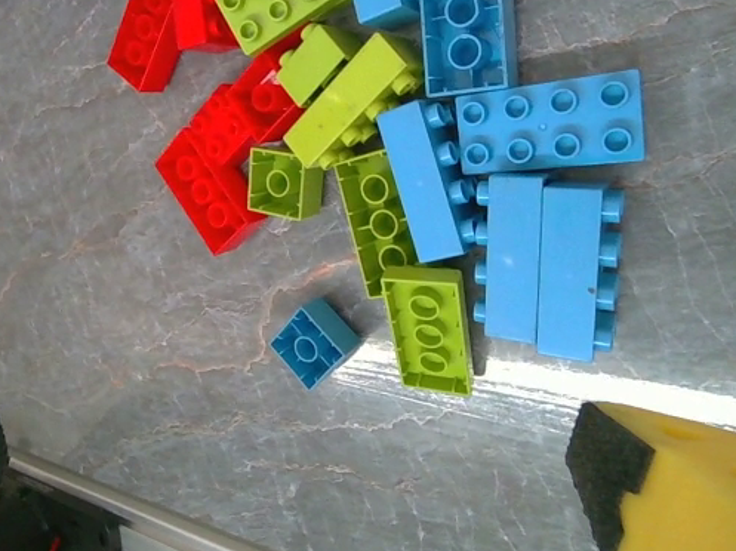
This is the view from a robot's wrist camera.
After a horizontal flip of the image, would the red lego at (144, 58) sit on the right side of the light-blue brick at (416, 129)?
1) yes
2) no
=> 1
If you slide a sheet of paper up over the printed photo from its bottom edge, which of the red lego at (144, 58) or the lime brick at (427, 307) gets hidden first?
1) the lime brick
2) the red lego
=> 1
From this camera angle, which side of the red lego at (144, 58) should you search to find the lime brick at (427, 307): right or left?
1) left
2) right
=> 2
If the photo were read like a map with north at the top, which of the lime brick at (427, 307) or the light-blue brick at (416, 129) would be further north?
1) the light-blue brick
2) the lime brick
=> 1
